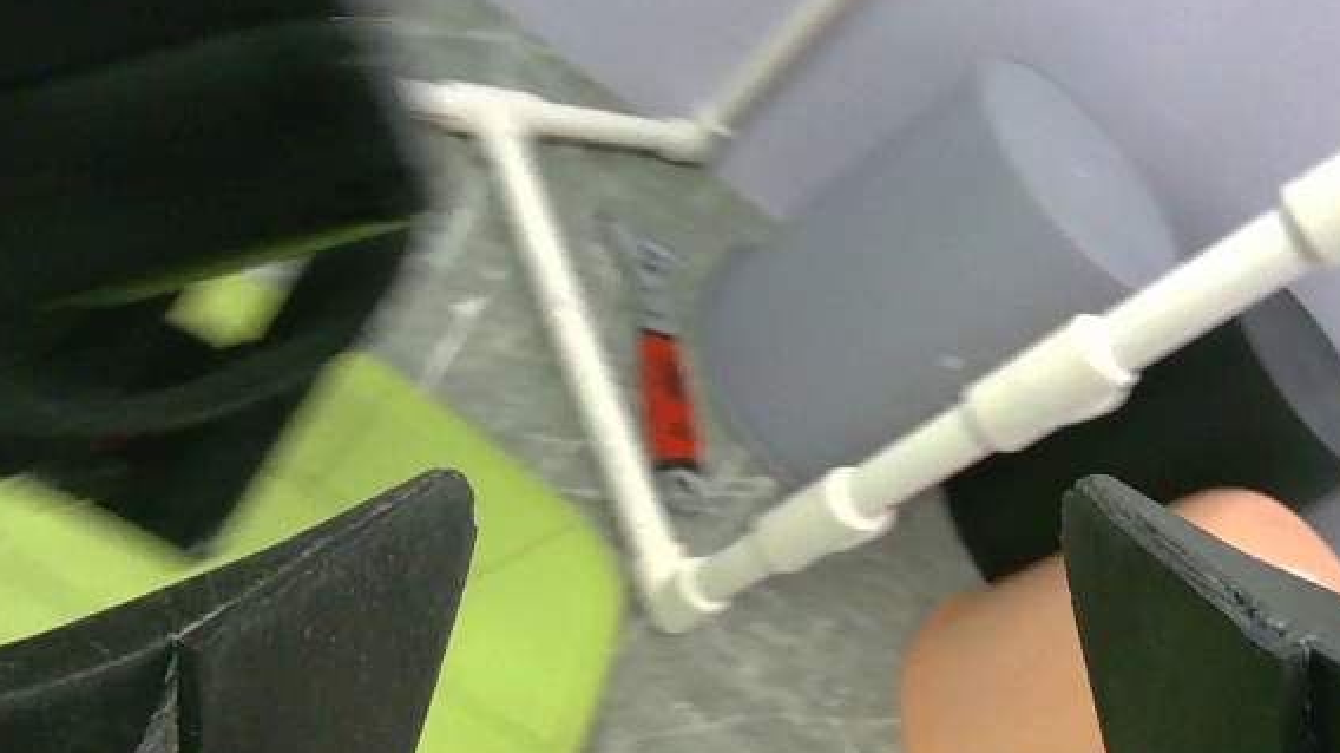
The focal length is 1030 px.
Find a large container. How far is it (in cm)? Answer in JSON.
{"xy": [984, 234], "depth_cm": 60.5}
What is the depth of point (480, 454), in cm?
49.3
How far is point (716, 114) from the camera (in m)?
0.824
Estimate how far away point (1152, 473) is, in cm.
74.2
